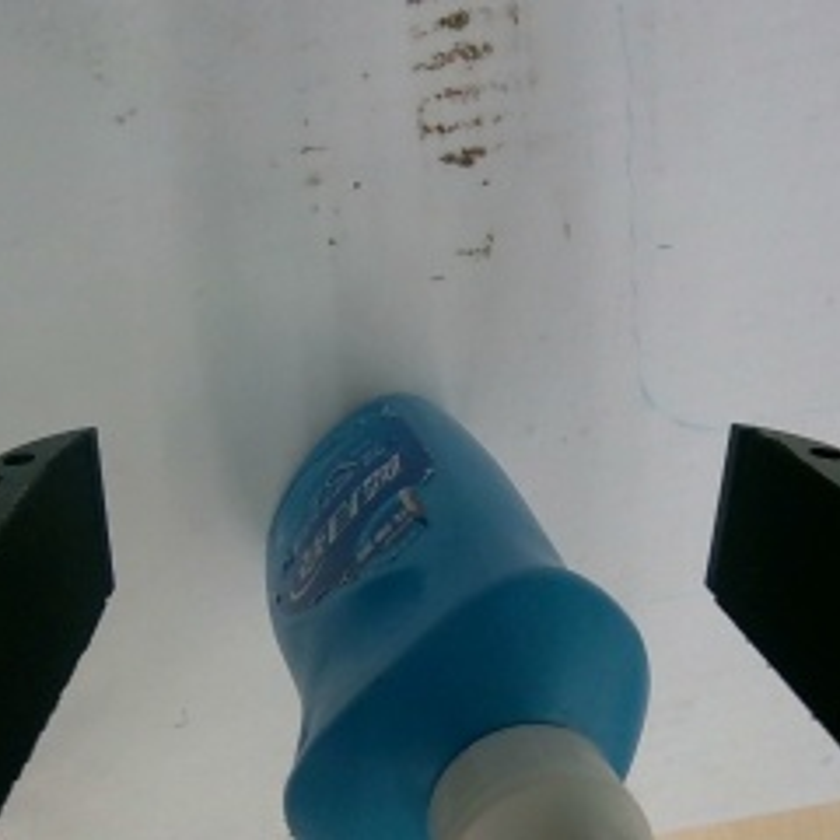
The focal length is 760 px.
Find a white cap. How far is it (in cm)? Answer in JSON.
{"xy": [526, 785], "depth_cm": 11.1}
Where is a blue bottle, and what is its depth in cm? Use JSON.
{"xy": [467, 656], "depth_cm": 13.4}
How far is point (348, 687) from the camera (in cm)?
14.8
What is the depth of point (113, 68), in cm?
25.8
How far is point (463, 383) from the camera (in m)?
0.297
